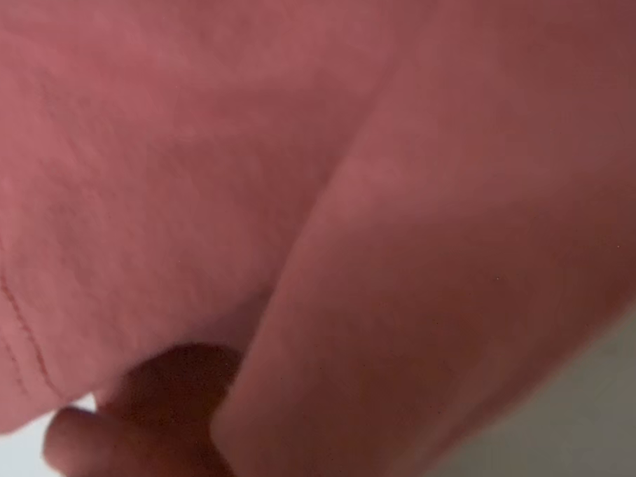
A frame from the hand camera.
Q: Give an estimate of the distance between the spot at (157, 83) and the spot at (23, 125). Report lengths in cm.
A: about 3.1 cm
Q: How far back from the lens is the spot at (48, 471)? Report lengths in cm.
A: about 12.0 cm
Q: Judge whether the spot at (23, 125) lies more than 10 cm away from the camera.
A: no
Q: how far apart the spot at (20, 261) and the spot at (256, 277)
Report lengths in cm.
A: about 4.7 cm
